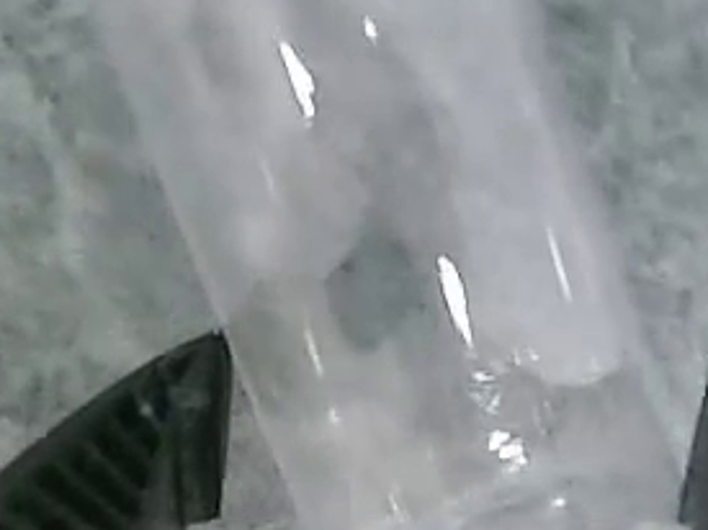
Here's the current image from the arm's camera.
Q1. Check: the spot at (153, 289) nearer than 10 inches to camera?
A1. yes

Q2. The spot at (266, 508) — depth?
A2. 6.0 inches

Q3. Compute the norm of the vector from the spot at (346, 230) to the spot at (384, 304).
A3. 0.4 inches

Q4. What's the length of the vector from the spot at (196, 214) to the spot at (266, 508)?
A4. 1.6 inches

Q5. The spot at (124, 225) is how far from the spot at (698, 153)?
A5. 3.0 inches

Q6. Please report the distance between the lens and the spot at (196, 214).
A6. 5.6 inches

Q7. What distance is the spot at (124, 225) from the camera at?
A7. 5.5 inches

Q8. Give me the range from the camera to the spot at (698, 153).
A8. 6.2 inches

